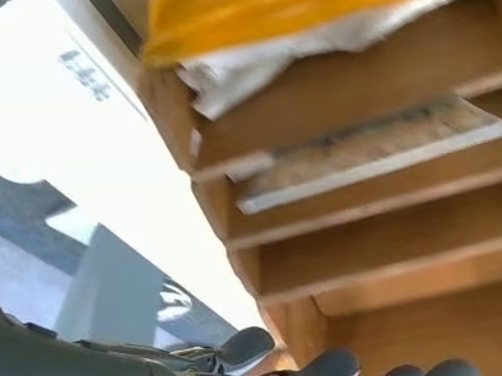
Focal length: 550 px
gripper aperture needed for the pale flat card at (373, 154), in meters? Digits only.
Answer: 0.016
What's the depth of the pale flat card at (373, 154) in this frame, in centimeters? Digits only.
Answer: 16.1
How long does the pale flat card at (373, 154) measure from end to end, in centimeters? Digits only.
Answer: 7.9
